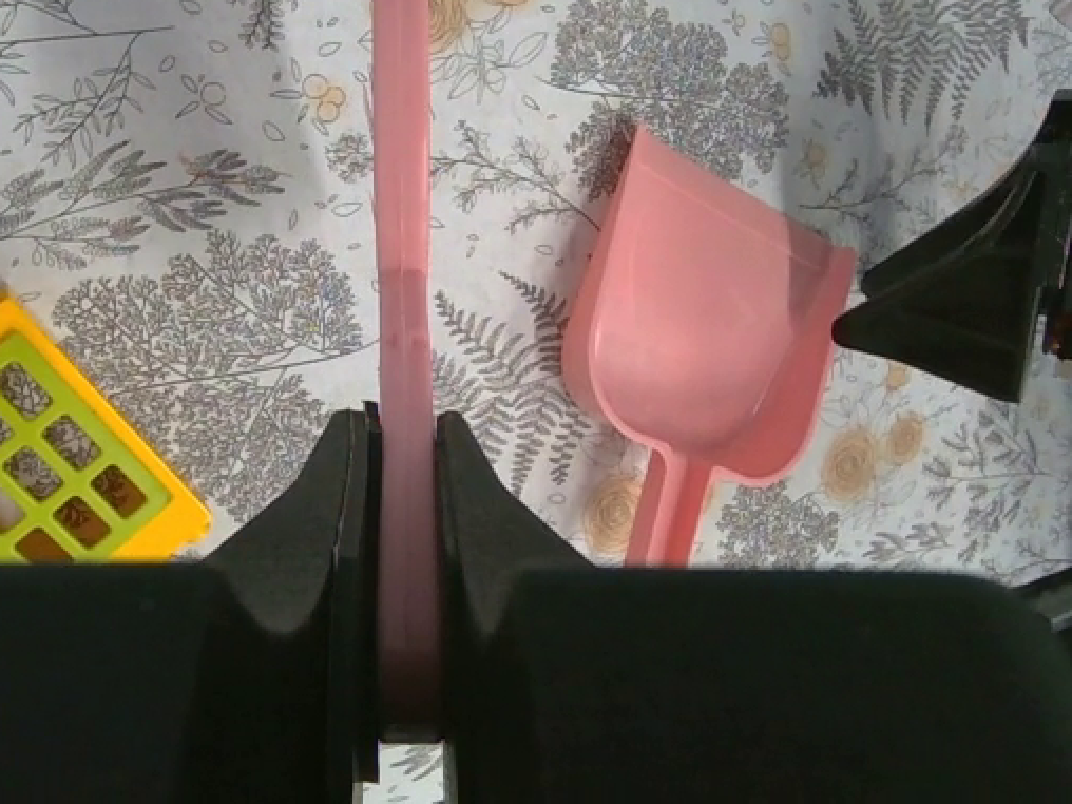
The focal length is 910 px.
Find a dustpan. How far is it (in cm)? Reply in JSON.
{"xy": [716, 285], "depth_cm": 41.3}
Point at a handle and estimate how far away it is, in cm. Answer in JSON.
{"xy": [680, 482], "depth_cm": 38.7}
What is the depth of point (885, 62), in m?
0.44
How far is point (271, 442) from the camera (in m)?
0.34
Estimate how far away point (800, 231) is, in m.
0.43
